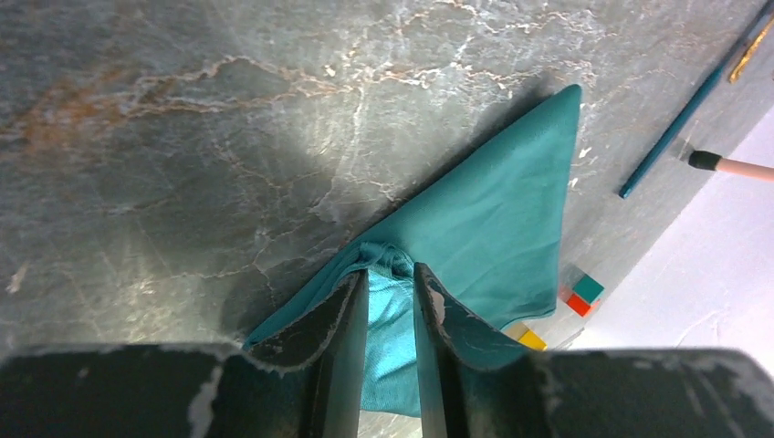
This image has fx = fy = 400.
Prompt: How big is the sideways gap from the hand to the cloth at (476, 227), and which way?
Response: right: 1.6 inches

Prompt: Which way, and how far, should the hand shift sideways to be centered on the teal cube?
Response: right: 9.1 inches

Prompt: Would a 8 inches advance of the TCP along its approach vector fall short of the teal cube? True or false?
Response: false

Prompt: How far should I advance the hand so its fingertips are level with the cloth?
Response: 1.4 inches

